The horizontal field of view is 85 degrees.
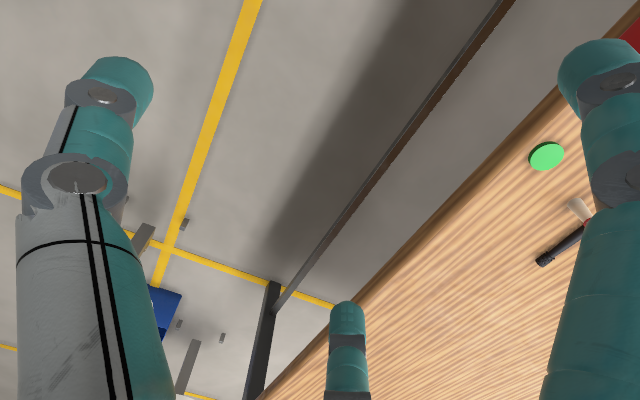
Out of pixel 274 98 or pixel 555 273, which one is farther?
pixel 274 98

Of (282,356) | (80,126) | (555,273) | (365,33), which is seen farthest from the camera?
(282,356)

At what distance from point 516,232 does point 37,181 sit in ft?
2.17

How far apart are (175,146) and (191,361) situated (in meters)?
1.37

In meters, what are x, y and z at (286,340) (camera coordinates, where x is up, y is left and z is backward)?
(-0.902, 0.215, -2.253)

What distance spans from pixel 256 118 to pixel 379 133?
18.39 inches

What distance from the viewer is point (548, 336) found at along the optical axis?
780mm

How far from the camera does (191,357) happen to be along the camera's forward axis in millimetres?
2099

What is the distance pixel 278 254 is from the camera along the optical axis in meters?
1.76

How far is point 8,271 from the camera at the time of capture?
6.419ft

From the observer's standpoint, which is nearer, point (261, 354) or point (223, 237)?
point (261, 354)

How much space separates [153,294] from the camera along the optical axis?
1.93 m

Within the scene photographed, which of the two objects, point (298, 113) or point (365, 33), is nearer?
point (365, 33)

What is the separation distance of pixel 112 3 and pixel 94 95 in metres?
1.31

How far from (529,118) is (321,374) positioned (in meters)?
0.79

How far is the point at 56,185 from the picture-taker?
0.07 m

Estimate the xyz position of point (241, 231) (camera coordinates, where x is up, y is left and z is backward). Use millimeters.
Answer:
(-151, 376, -1680)

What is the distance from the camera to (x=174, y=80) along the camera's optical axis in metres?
1.24

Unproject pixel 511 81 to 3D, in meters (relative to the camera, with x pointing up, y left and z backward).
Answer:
(0.401, -0.648, -1.188)

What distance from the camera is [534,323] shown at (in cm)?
75.4

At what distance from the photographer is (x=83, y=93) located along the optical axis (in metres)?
0.09

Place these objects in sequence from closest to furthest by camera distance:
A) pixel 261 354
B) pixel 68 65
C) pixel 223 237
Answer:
pixel 68 65 < pixel 261 354 < pixel 223 237

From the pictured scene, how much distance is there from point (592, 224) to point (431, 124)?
131.7 cm
